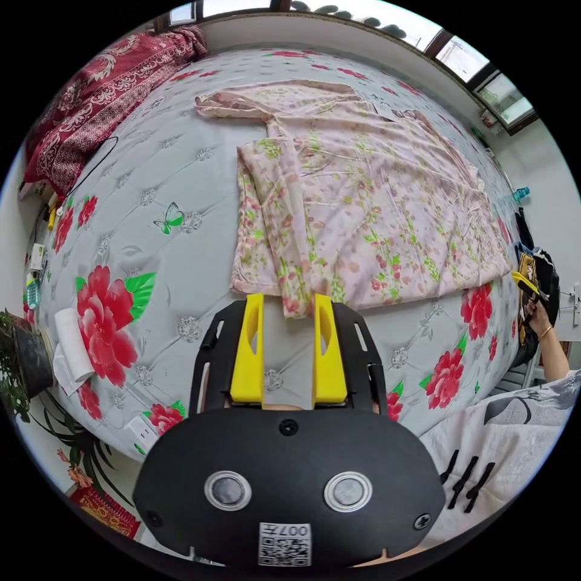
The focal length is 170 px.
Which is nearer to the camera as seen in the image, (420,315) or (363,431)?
(363,431)

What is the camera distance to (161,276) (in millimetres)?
177

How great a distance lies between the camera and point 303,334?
0.193 m

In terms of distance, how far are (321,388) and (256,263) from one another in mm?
159

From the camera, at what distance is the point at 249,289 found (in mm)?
189

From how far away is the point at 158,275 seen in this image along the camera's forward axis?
17.6 cm

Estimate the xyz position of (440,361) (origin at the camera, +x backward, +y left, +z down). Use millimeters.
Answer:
(-217, -257, 115)

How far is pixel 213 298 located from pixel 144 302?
0.338 ft

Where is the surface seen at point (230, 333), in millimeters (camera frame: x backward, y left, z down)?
(-86, 34, 20)

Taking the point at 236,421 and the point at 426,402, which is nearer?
the point at 236,421

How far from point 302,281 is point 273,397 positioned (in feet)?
0.468

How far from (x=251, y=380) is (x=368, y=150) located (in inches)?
13.21

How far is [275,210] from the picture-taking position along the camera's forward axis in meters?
0.182

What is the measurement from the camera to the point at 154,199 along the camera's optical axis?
180 millimetres

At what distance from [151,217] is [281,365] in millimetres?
273

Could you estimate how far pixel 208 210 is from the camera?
19.0 centimetres

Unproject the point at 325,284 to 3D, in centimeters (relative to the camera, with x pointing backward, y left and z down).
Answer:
(-17.6, -3.3, -1.2)

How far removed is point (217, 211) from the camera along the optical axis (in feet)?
0.628

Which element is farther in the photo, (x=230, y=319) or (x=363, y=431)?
(x=230, y=319)

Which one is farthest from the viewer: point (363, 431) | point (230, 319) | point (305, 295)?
point (305, 295)

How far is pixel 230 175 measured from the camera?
0.197 meters

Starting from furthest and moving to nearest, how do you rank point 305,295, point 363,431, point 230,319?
point 305,295, point 230,319, point 363,431

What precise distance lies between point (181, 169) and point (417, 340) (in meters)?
0.451
